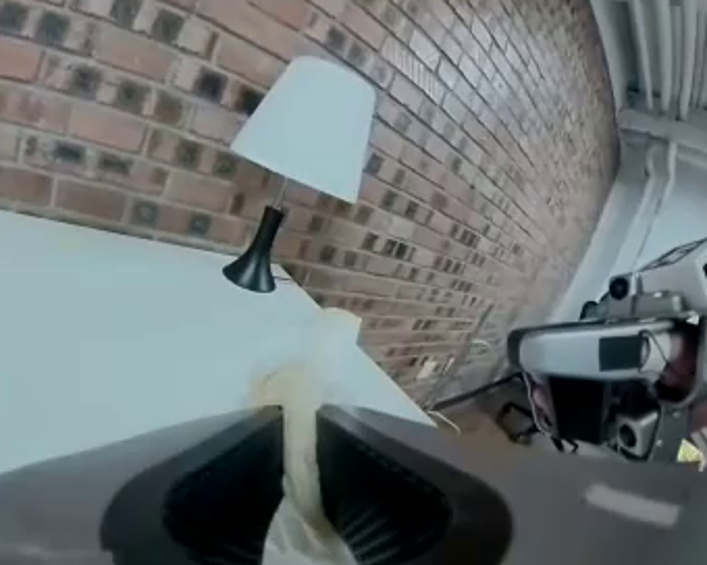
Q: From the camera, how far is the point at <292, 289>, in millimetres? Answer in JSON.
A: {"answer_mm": 578}
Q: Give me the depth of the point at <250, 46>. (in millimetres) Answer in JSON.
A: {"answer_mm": 418}
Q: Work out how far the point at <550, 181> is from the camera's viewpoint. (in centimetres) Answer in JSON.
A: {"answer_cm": 141.3}
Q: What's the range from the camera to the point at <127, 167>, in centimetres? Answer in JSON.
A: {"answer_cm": 39.4}
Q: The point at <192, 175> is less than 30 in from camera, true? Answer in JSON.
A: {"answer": true}
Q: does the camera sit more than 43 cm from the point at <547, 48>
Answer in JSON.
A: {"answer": true}
